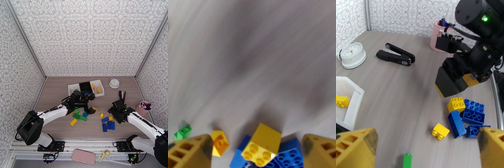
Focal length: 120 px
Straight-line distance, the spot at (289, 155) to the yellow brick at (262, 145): 1.6 inches.
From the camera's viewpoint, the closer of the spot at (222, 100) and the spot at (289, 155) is the spot at (289, 155).
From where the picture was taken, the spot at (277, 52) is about 4.4 inches away.
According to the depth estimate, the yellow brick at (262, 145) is 4.1 inches from the camera.
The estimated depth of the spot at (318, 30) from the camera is 3.5 inches.
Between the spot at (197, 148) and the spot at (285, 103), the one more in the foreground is the spot at (197, 148).
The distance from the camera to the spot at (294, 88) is 4.5 inches.
